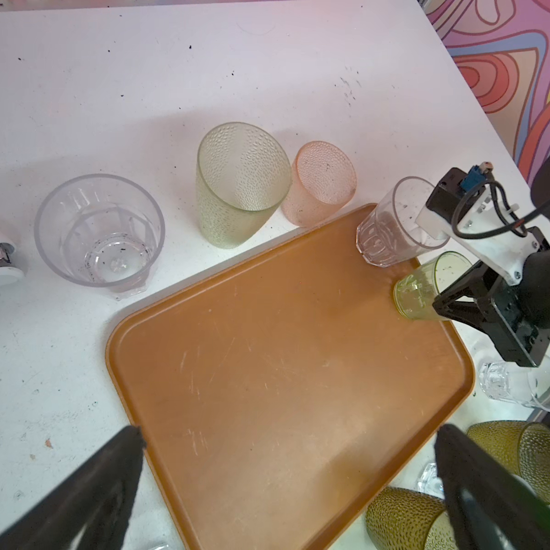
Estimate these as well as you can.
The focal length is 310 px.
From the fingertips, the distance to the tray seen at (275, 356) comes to 241 millimeters.
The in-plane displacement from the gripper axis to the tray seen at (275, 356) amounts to 11 millimeters to the left and 138 millimeters down.
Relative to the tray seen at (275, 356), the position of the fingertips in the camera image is lower.
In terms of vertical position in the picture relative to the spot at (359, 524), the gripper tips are further up.
